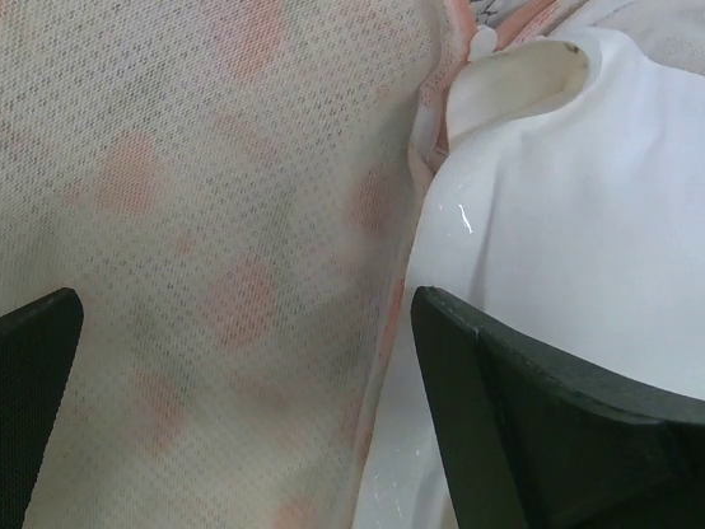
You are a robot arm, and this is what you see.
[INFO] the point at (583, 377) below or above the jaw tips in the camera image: Below.
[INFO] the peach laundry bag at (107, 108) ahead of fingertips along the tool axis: 2.0 in.
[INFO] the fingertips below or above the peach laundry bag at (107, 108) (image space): Below.
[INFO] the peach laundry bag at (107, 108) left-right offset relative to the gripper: 1.6 in left.
